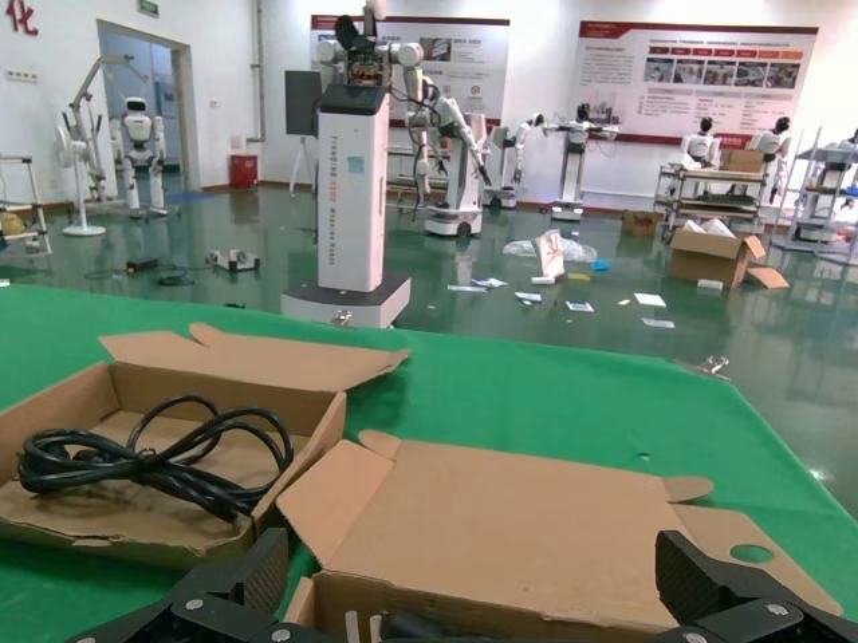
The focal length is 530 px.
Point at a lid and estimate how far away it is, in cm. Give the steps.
Position in the image: (258, 361)
Edges: (104, 336), (383, 374)
Span in the image = sqrt((383 - 104)**2 + (374 - 336)**2) = 282 px
True span ~ 31.2 cm
Depth = focal length * true span / span in the image = 530 * 31.2 / 282 = 58.6 cm
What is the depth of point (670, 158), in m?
6.150
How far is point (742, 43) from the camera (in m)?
5.696
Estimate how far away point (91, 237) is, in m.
4.810
